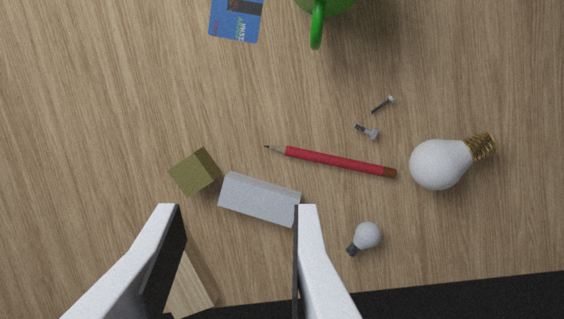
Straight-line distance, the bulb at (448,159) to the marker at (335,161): 113 mm.
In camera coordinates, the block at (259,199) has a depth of 424 mm.
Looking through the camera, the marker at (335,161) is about 422 mm away.
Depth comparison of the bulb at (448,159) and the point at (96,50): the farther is the point at (96,50).
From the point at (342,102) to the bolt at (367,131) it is 41 mm.
